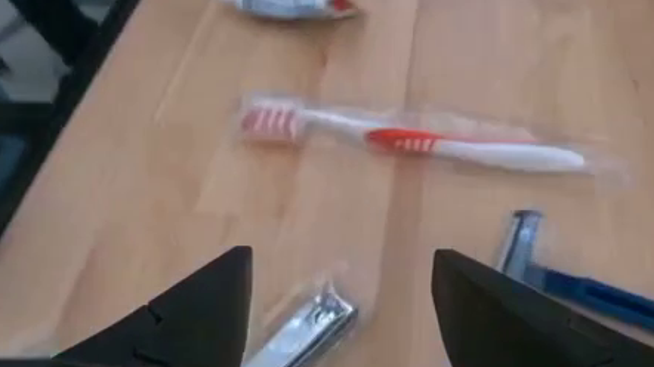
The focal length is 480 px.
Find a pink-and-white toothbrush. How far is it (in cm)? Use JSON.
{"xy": [278, 119], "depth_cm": 24.8}
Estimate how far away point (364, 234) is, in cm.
20.9
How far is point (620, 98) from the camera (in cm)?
22.2
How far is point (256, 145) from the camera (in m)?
0.248
